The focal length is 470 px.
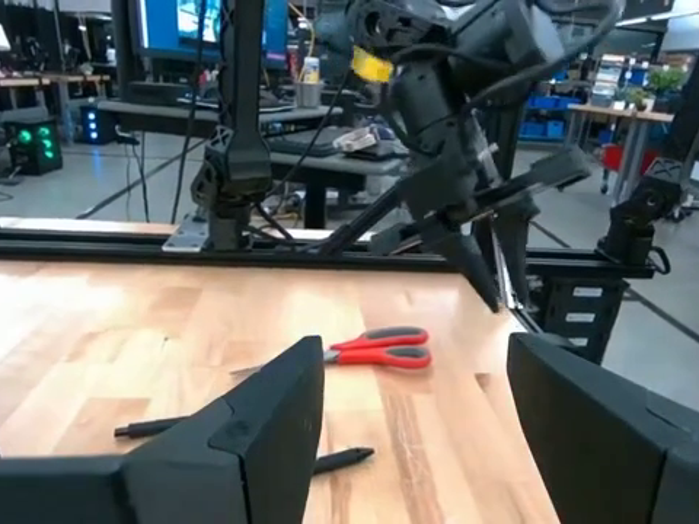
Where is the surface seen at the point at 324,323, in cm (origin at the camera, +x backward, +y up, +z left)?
(-51.6, -6.8, 2.7)

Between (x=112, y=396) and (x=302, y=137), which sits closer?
(x=112, y=396)

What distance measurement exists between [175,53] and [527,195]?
44.87 inches

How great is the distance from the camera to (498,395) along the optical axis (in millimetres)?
411

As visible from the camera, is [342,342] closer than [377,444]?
No

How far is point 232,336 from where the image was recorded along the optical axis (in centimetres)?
47.9

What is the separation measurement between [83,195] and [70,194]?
0.387 ft

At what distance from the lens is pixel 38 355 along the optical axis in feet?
1.406

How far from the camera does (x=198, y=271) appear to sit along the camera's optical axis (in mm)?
629

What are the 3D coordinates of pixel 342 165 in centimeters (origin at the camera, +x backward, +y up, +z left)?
(-108.7, 22.2, 1.4)

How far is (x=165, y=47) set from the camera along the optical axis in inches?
46.53

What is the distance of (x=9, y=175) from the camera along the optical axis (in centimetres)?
417.6

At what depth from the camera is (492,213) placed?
0.355 meters

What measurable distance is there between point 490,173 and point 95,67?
18.892ft

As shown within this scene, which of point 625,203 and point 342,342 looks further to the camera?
point 625,203

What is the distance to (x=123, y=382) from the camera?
40.1 cm

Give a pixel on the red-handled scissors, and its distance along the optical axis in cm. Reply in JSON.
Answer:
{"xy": [373, 350], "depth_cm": 45.1}

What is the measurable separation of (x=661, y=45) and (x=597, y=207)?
6.629ft
